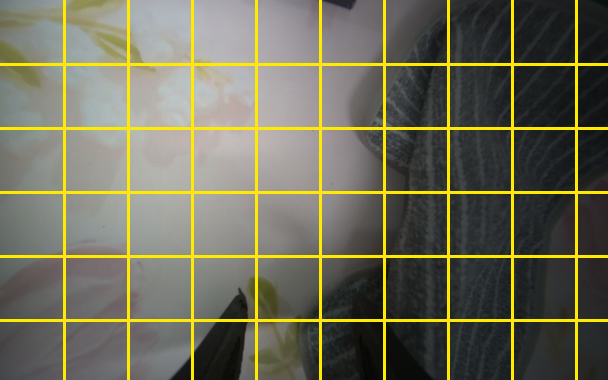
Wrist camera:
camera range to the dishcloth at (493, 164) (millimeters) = 103
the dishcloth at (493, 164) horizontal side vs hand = right
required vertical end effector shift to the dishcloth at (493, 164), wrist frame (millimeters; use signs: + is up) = 50
